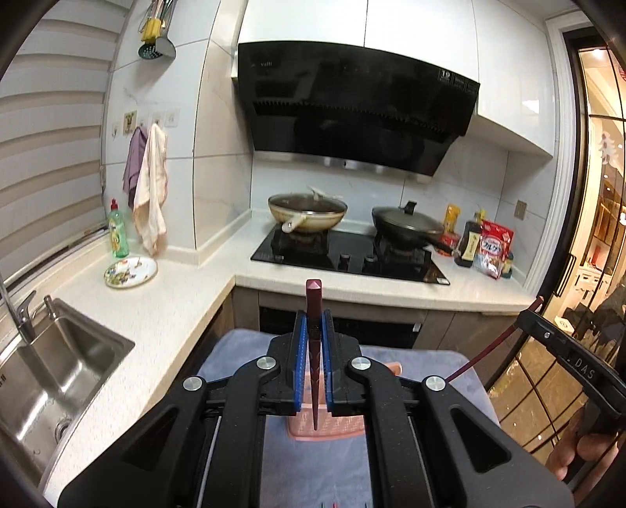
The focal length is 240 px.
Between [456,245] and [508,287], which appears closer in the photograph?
[508,287]

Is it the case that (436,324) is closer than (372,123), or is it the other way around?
(436,324)

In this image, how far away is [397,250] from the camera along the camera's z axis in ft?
3.264

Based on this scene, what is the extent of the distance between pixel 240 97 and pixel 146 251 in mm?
687

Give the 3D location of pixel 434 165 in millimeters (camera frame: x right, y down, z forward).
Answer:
(583, -425, 1001)

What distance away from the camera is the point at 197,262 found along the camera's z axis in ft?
2.453

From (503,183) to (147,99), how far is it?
1.798 meters

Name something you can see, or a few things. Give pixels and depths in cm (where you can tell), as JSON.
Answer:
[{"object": "black hob", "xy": [348, 254]}, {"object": "white L-shaped counter", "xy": [164, 313], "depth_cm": 51.8}, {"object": "green soap bottle", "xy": [117, 230], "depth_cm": 67.8}, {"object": "steel sink", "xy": [66, 363]}, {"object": "patterned plate", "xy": [131, 272], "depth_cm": 63.4}, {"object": "pink basket", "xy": [324, 431], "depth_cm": 33.7}]

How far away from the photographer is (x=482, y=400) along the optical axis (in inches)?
16.16

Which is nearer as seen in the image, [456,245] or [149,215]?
[149,215]

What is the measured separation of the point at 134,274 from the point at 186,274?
0.621 feet

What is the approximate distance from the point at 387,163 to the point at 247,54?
0.789 meters

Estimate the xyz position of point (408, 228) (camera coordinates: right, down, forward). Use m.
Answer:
(0.347, -0.093, 0.837)

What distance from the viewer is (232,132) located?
0.852 m

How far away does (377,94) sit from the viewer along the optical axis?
27.67 inches

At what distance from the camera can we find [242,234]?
1062mm

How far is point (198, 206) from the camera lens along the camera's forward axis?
71.1cm

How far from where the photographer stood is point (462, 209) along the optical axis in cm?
118.1
